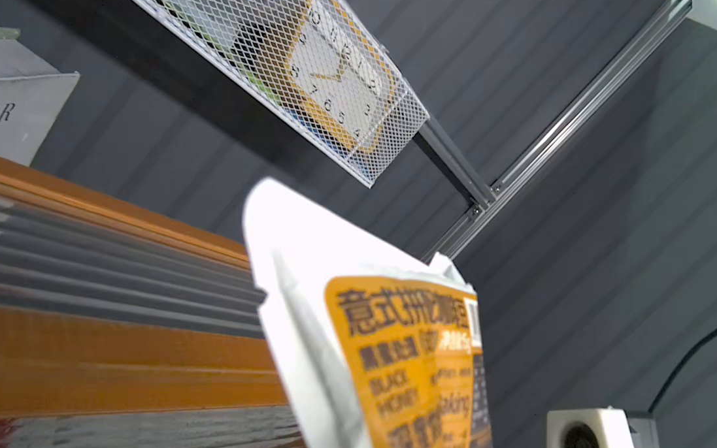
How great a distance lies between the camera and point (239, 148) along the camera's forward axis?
22.47 inches

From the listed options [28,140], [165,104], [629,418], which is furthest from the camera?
[165,104]

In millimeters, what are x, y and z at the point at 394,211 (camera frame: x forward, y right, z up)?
(763, 67, 18)

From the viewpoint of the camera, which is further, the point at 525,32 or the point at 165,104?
the point at 525,32

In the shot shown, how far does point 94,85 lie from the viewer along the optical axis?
1.520 ft

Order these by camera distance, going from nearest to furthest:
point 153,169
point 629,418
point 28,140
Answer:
1. point 629,418
2. point 28,140
3. point 153,169

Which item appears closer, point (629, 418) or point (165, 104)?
point (629, 418)

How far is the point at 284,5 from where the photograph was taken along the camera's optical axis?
1.251ft

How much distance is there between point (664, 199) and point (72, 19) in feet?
2.607

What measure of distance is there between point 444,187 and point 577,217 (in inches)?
9.69

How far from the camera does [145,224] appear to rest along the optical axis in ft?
0.799

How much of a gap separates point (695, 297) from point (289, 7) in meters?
0.676

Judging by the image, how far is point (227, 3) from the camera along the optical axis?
1.189 ft

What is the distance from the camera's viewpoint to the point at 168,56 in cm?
47.9

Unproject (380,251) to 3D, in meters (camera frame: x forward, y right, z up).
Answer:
(0.089, 0.005, -0.005)

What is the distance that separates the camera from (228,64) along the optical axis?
14.82 inches

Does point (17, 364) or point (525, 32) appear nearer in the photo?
point (17, 364)

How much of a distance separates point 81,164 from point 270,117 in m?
0.198

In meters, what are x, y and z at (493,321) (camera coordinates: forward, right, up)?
(0.787, 0.255, -0.173)

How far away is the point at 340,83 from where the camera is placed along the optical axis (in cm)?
44.2

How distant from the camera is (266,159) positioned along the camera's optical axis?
1.953 feet

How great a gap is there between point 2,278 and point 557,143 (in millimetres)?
804

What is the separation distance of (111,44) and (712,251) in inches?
31.86
